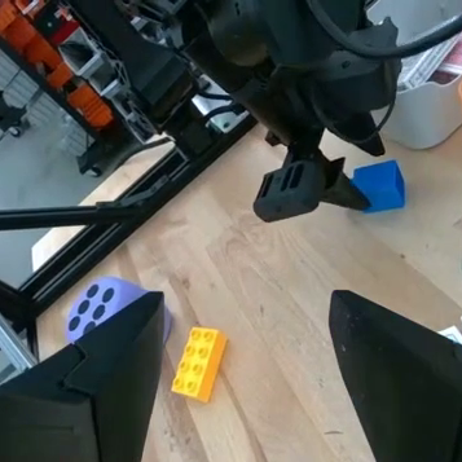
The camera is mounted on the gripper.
Operator: To crop this photo so the blue brick at column 378, row 179 stays in but the yellow brick at column 197, row 370 is cut off, which side should I trim from, right or left?
Robot: left
Operator: Would lifting the blue brick at column 378, row 179 straight up in the picture leave it on the left side of the image?
Robot: no
Operator: Taking the top-left corner as the origin, which would have the minimum y pixel coordinate, the blue brick at column 378, row 179 or the yellow brick at column 197, row 370?
Robot: the blue brick
Operator: If a level laser beam moves downward across the image from its top, which of the yellow brick at column 197, row 370 or the blue brick at column 378, row 179 does it cross first?
Robot: the blue brick
